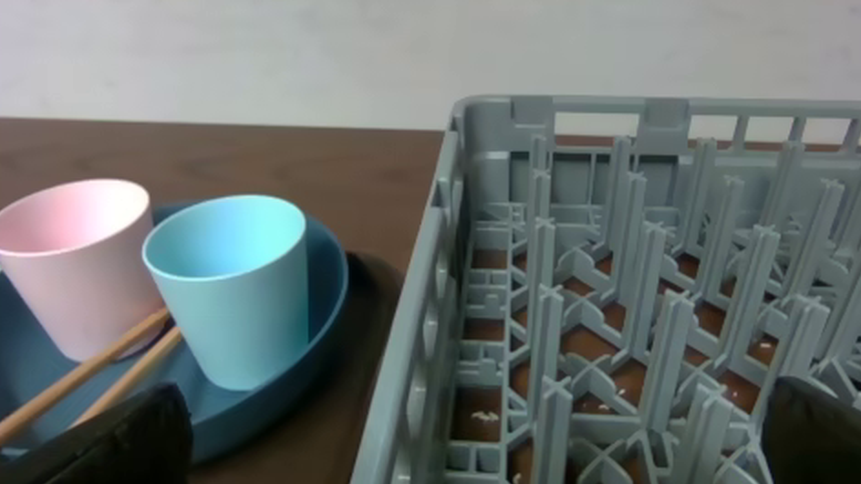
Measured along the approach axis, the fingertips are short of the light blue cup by two hundred six millimetres.
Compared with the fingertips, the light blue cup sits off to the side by one hundred thirty millimetres to the left.
